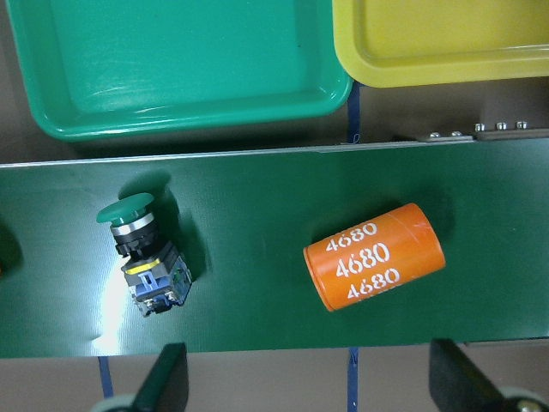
Is the separation between the spot at <388, 312> and the camera under 0.2 metres? True or false?
False.
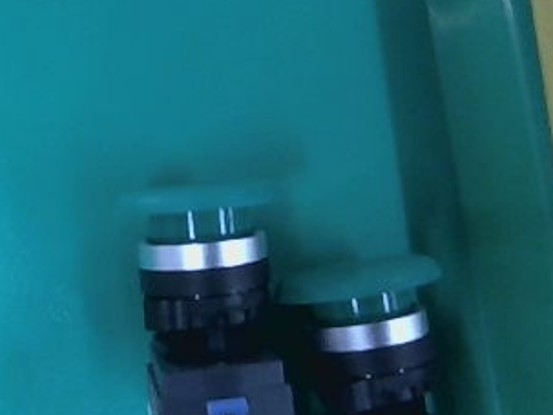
Is the separation between the spot at <218, 8> and the camera under 0.1 metres? True or false?
False.
